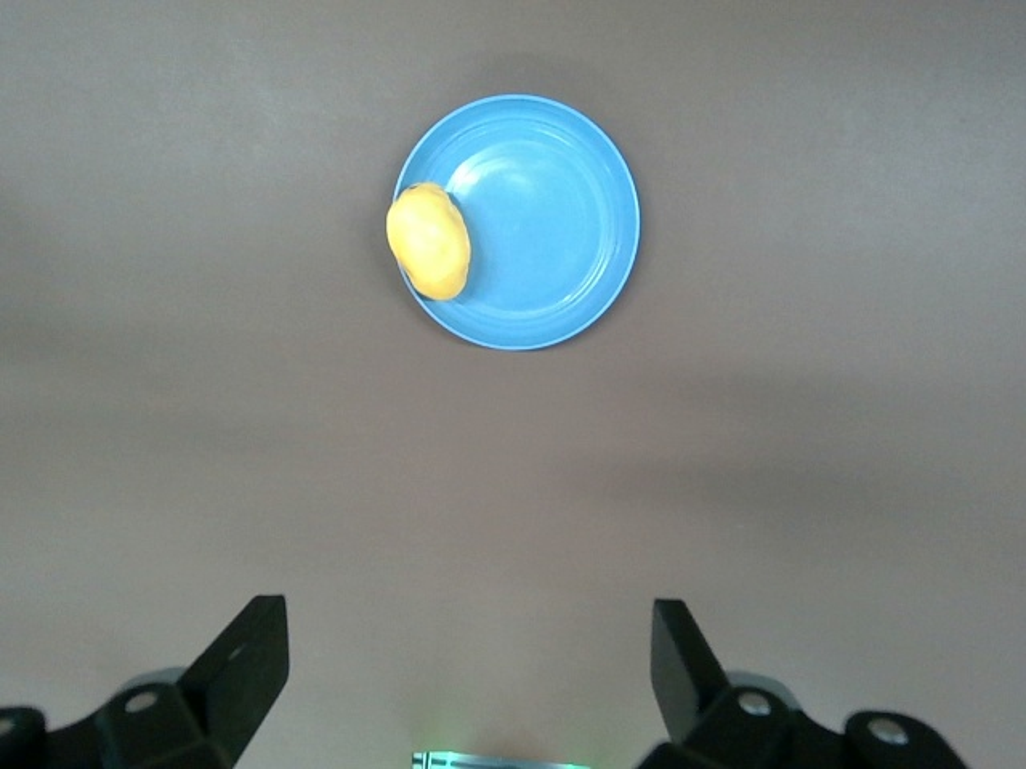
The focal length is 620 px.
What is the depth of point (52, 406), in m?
0.570
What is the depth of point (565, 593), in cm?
61.4
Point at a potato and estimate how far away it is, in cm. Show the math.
Pixel: (428, 241)
Edges: (403, 191), (459, 293)
Apparent size = √((459 − 403)² + (293 − 191)²) = 116 px
True size ≈ 8.8 cm
Distance = focal length × true size ÷ apparent size = 620 × 8.8 ÷ 116 = 47.0 cm
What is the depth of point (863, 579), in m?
0.604
